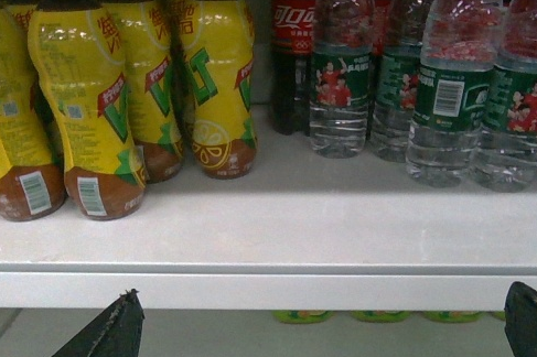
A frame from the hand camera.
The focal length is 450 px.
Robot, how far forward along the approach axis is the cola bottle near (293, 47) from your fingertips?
Approx. 0.441 m.
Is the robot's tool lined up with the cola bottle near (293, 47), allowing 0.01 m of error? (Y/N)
N.
